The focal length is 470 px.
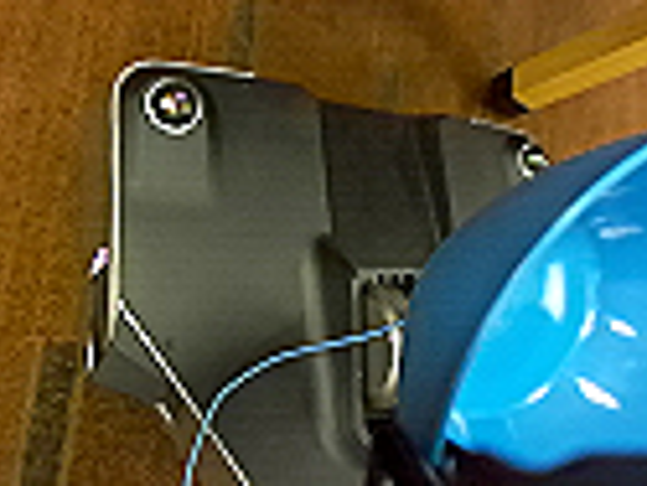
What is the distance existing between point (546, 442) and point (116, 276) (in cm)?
36.3

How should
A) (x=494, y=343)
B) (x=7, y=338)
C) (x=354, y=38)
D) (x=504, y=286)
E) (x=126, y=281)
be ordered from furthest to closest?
(x=354, y=38) > (x=7, y=338) > (x=126, y=281) > (x=494, y=343) > (x=504, y=286)

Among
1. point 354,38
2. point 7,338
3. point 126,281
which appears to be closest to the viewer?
point 126,281

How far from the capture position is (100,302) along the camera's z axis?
0.44 meters

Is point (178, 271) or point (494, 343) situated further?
point (178, 271)

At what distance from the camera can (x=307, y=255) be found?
1.630ft

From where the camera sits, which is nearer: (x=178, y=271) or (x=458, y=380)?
(x=458, y=380)

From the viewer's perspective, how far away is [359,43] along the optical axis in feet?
3.12

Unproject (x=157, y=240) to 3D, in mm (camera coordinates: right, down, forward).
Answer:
(-155, -2, 440)

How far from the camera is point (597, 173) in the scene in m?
0.11

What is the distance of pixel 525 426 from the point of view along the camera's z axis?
182mm

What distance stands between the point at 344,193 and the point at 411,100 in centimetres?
52.0

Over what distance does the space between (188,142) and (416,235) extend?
1.051 feet

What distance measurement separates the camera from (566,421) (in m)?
0.18

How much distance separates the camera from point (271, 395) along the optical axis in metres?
0.44

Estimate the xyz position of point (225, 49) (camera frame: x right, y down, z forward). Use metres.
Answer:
(-0.169, -0.334, 0.806)

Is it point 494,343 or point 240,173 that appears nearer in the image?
point 494,343

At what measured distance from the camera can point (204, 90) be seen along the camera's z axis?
49.7cm

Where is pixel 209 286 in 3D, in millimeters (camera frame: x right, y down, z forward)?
(-109, 42, 449)

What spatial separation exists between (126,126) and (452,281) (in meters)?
0.41

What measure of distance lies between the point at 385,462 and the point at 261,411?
33.0cm

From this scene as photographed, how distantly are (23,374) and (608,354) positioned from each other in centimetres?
70.1

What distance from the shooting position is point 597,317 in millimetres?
187
